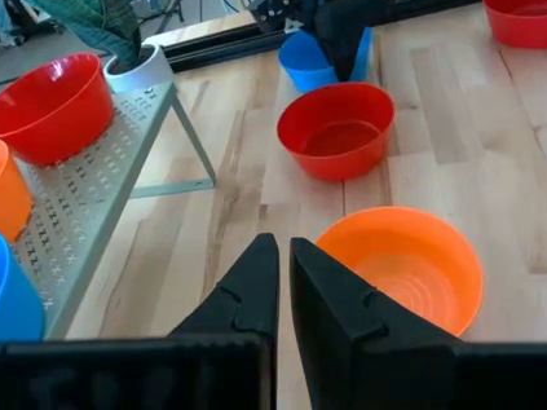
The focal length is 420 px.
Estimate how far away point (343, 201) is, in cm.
40.8
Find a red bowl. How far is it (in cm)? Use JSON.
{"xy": [53, 95], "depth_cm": 41.6}
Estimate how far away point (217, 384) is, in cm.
3.6
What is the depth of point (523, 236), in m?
0.327
